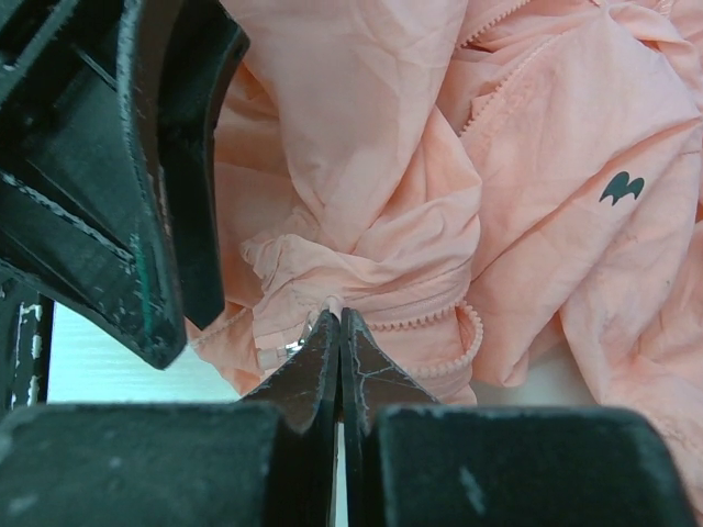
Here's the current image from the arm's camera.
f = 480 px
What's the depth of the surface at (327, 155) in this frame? 22.4 cm
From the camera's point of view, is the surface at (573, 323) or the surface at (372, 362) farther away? the surface at (573, 323)
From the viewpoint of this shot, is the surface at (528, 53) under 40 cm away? yes
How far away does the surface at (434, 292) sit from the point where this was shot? 18.5 cm
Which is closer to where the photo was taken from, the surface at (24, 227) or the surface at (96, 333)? the surface at (24, 227)
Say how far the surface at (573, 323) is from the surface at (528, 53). 13.6 cm
